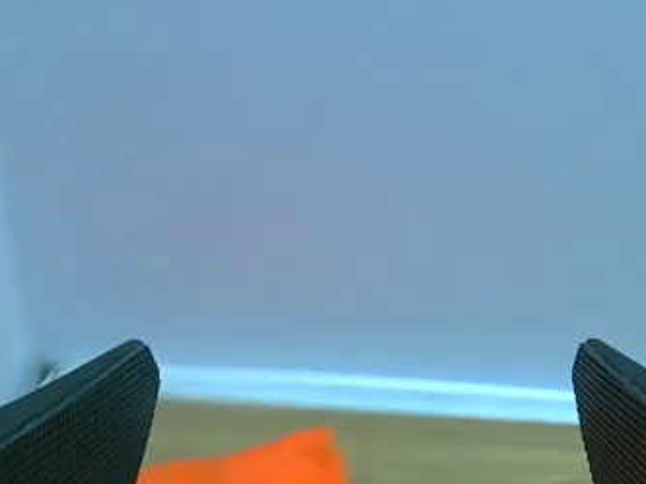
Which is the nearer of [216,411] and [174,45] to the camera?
[174,45]

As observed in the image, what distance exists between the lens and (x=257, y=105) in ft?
1.93

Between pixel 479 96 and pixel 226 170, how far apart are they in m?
0.21

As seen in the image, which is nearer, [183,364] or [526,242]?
[526,242]

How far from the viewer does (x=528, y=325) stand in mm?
689

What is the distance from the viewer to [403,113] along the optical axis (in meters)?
0.58

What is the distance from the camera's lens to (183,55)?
22.79 inches

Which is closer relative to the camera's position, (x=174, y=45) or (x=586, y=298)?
(x=174, y=45)

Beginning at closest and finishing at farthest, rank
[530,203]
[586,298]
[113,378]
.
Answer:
[113,378]
[530,203]
[586,298]

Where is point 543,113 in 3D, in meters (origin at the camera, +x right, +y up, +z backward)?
(0.170, 0.099, -0.576)

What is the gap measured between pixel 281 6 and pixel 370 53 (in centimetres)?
7.2

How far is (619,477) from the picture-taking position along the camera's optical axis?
11.8 centimetres

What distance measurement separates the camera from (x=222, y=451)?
25.72 inches

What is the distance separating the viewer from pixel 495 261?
25.65 inches

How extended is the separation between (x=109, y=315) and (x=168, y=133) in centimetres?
19.0

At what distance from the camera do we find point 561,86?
0.57 metres

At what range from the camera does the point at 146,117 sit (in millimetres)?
605

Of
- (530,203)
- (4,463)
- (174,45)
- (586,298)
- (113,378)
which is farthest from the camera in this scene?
(586,298)

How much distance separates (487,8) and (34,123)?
14.03 inches

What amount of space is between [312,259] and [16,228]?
0.817ft

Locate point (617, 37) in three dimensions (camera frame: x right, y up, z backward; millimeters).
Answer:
(219, 152, -550)

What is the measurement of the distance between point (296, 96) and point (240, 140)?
58 millimetres

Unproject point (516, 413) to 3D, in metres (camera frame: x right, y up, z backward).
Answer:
(0.188, -0.166, -0.720)
